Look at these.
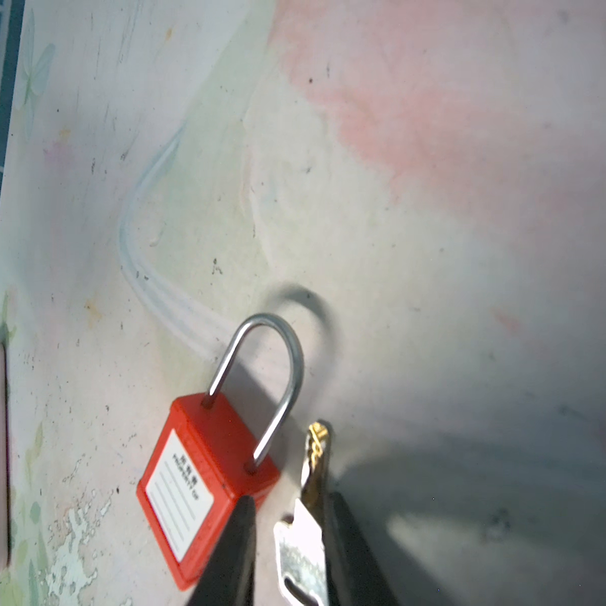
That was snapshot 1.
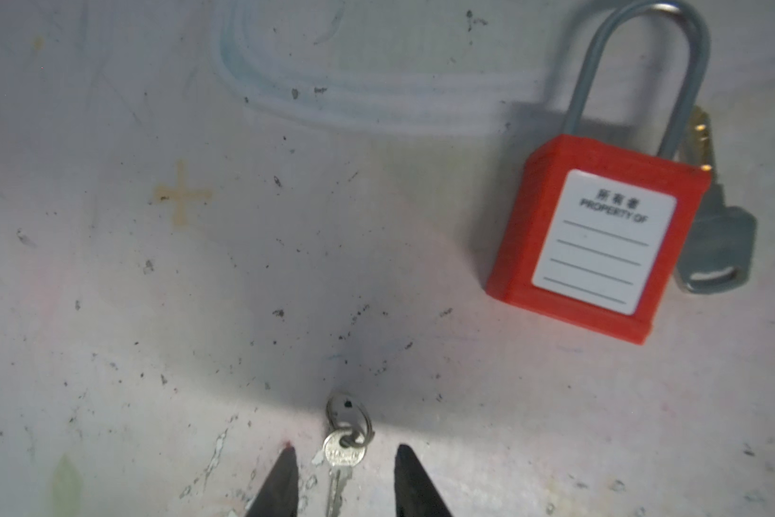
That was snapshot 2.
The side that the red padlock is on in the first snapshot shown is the left.
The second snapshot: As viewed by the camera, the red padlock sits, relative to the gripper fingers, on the right.
